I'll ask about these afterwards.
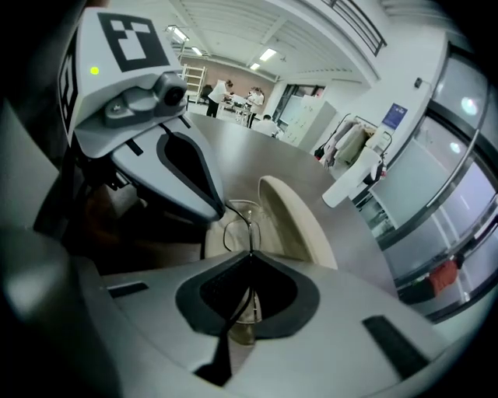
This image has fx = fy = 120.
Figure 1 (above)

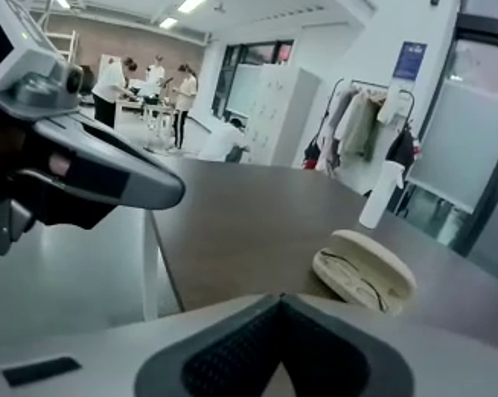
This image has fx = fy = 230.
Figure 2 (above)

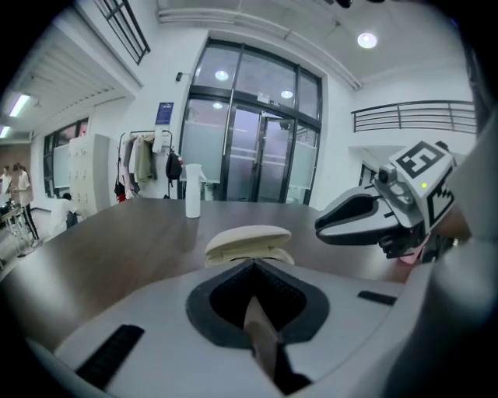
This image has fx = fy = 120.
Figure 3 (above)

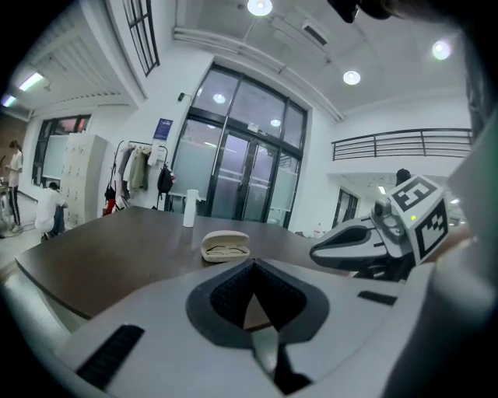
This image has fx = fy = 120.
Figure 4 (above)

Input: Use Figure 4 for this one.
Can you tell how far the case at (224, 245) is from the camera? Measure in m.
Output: Close to 0.38 meters.
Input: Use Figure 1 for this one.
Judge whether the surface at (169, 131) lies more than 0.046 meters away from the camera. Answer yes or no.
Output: Yes
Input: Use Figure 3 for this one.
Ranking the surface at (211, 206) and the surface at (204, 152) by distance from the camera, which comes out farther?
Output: The farther one is the surface at (204, 152).
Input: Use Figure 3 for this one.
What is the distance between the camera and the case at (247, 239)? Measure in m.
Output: 0.18 meters, roughly.
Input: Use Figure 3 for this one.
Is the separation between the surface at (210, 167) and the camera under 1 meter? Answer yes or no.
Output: No
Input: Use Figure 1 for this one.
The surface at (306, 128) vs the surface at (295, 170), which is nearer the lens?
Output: Pretty sure it's the surface at (295, 170).
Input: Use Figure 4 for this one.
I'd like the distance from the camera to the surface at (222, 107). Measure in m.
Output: Somewhere near 2.48 meters.
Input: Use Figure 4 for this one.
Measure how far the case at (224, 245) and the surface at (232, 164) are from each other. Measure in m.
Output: approx 2.62 meters
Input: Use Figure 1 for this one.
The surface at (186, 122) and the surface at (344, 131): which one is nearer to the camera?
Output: That would be the surface at (186, 122).
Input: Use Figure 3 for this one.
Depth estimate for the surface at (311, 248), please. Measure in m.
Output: Maybe 0.30 meters.
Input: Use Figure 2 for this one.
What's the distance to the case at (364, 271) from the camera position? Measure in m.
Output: Its depth is about 0.34 meters.
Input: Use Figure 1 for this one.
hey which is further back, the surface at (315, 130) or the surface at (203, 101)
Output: the surface at (203, 101)
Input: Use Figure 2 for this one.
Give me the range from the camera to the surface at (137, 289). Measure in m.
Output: About 1.20 meters from the camera.
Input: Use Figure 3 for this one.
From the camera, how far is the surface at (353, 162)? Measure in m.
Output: I'd estimate 3.08 meters.
